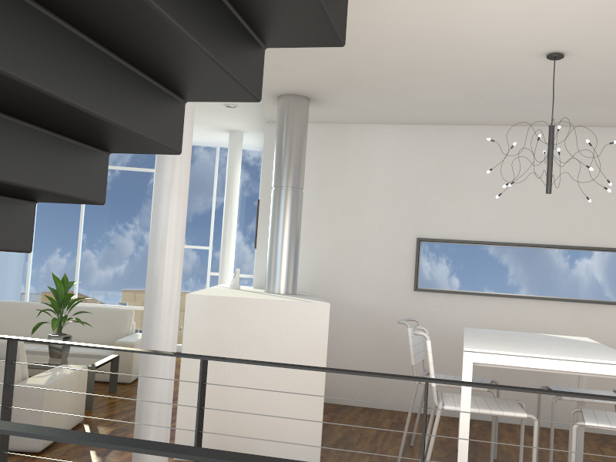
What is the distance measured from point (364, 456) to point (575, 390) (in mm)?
1226

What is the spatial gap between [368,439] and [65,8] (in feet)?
11.2

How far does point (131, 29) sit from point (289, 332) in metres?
2.28

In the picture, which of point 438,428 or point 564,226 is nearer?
point 438,428

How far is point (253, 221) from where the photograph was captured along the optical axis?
315 inches

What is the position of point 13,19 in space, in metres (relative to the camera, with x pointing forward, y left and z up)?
(1.31, 0.57, 0.41)

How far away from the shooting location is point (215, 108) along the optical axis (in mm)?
6102

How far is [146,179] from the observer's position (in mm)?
7960

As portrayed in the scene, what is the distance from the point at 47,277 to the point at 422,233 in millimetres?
4691

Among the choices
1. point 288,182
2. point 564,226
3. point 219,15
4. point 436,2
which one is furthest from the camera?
point 564,226

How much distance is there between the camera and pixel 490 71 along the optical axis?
389 centimetres

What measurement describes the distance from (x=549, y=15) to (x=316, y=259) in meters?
2.83

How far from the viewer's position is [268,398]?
3.50 meters

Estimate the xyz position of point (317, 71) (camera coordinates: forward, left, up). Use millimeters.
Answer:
(4101, -57, 952)

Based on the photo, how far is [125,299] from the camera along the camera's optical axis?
25.8 feet

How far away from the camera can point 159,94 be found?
76.3 inches

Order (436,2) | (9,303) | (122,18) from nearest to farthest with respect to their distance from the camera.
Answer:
1. (122,18)
2. (436,2)
3. (9,303)

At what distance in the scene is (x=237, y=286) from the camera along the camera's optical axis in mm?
4988

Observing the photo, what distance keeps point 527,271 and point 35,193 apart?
4044 mm

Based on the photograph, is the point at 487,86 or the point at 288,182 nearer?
the point at 487,86

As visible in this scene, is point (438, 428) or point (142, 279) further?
point (142, 279)

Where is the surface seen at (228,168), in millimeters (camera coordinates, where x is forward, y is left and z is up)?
(6978, 815, 641)

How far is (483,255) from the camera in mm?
5208
